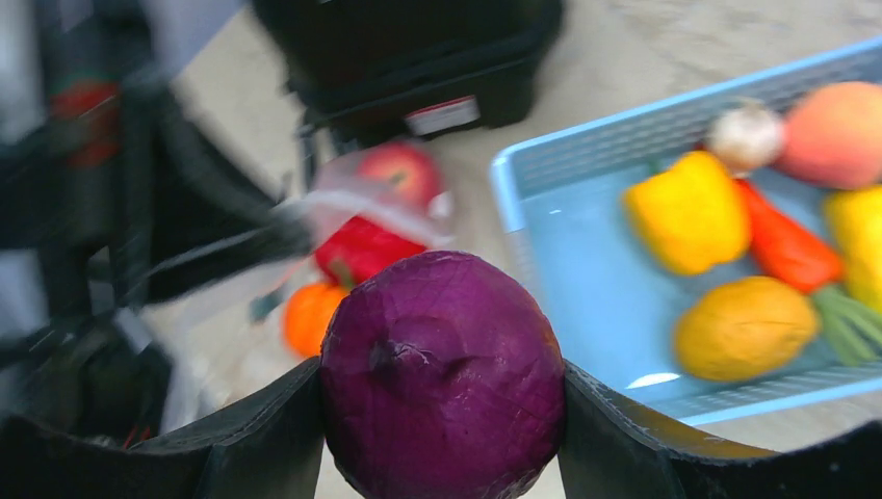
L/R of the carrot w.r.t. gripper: right
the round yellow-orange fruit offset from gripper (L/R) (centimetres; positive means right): 19.4
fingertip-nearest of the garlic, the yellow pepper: yellow pepper
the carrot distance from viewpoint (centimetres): 31.3
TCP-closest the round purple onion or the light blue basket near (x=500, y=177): round purple onion
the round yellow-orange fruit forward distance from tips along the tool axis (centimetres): 9.6
